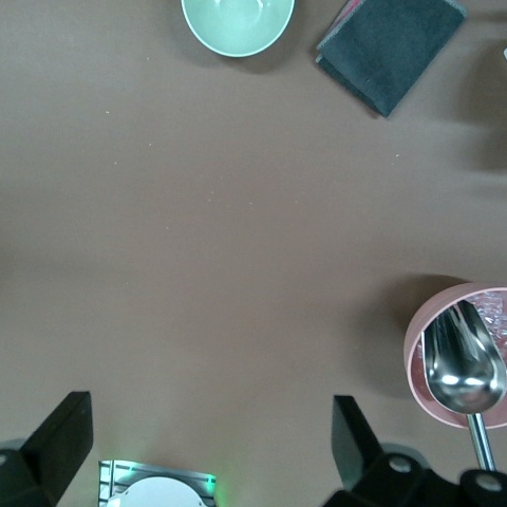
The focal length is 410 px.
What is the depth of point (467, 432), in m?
0.639
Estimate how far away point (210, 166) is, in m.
0.534
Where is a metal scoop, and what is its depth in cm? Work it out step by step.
Location: (466, 372)
Opposite edges: (441, 404), (506, 370)
Apparent size = √((506 - 441)² + (404 - 370)²) = 73 px
Real size ≈ 8.9 cm
Distance from the camera = focal length × real size / apparent size = 410 × 8.9 / 73 = 50.0 cm
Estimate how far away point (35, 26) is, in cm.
49.2
